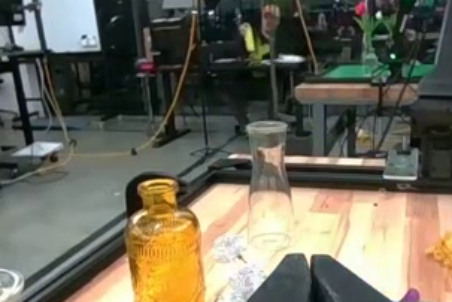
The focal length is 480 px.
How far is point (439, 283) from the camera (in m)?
0.476
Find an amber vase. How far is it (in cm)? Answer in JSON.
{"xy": [163, 233], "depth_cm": 39.4}
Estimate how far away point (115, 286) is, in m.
0.503
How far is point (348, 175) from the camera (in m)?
0.778
